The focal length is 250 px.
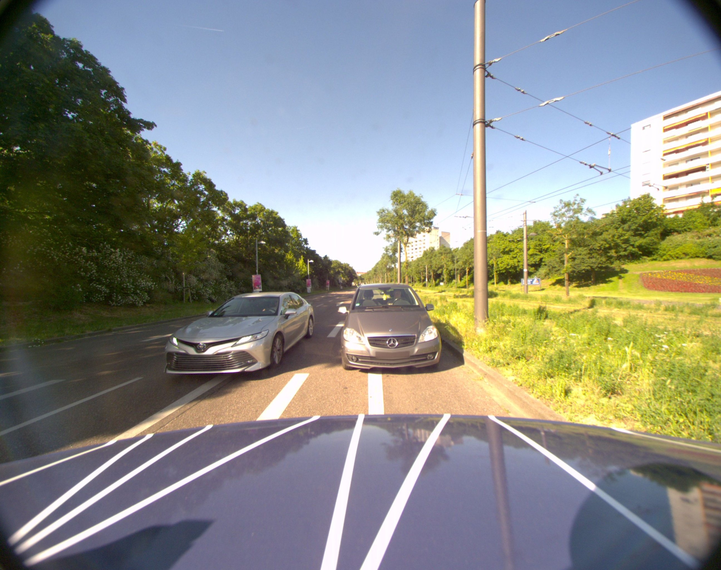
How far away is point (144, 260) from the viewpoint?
59.8 ft

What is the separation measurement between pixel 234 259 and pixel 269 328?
31.5 metres

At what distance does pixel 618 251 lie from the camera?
3257cm

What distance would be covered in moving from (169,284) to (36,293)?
7.55 meters

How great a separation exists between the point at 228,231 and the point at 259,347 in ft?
106

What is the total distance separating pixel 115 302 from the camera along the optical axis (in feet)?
46.2

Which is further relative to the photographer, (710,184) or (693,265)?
(710,184)

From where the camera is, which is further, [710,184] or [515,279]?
[710,184]

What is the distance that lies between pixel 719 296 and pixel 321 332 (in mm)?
37030

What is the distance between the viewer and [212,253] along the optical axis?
23078 mm

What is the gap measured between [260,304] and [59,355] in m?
6.33

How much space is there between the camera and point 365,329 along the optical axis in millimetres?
4435

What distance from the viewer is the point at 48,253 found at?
12.6m

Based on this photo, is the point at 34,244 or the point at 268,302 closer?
the point at 268,302

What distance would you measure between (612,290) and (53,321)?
160 ft

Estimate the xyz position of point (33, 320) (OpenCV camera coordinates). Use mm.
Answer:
(-13551, 1335, 10451)

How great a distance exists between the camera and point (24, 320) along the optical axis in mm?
10222

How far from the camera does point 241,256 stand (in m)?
30.0

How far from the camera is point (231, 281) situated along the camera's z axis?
27.2 m

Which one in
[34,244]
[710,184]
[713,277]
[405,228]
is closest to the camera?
[34,244]

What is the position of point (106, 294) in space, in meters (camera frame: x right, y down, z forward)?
(-14.01, 0.39, 13.88)

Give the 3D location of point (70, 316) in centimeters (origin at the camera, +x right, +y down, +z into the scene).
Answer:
(-1342, 131, 1164)

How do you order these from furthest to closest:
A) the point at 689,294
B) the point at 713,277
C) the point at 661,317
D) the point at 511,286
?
the point at 511,286
the point at 713,277
the point at 689,294
the point at 661,317
